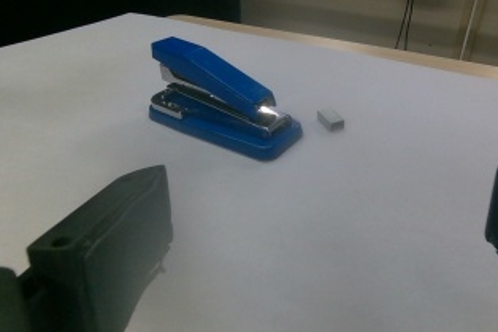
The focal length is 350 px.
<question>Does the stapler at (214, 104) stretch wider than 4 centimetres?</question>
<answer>Yes</answer>
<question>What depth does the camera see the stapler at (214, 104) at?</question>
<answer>26.6 centimetres</answer>
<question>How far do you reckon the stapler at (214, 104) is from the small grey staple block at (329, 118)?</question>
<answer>9.0 centimetres</answer>
